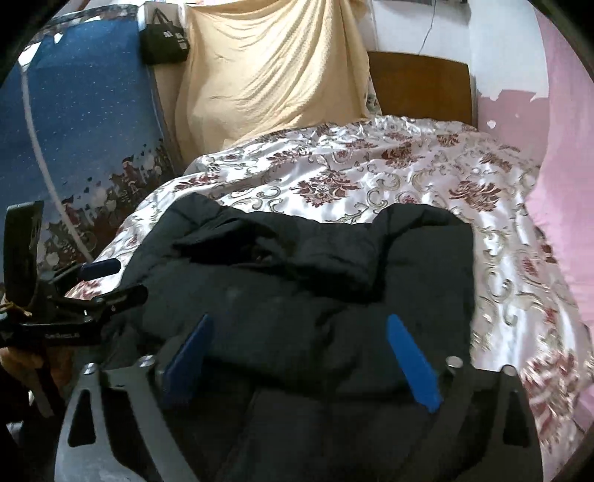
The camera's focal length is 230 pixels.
Determine whether the yellow cloth at (274, 70) is located at a distance greater than 60 centimetres from the camera. Reply YES or NO. YES.
